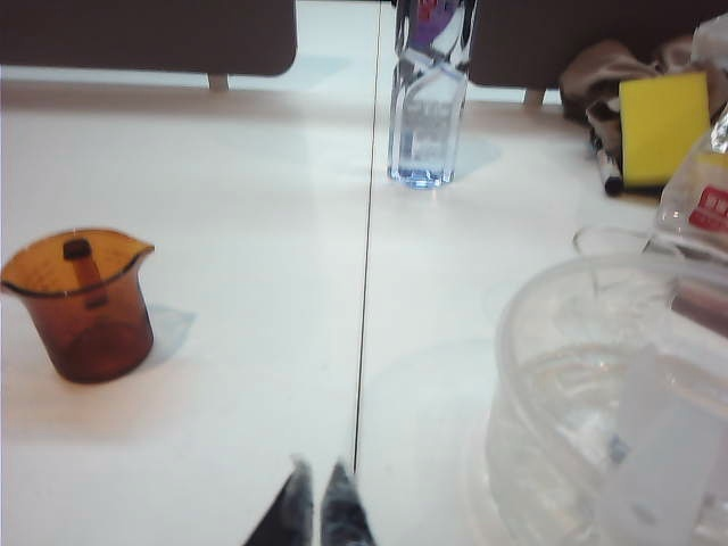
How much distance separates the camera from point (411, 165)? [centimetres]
45.2 cm
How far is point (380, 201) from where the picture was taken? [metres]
0.436 m
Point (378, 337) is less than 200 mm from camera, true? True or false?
false
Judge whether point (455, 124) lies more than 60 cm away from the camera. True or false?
false
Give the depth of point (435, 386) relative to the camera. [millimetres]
271 mm
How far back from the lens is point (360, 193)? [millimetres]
446 mm
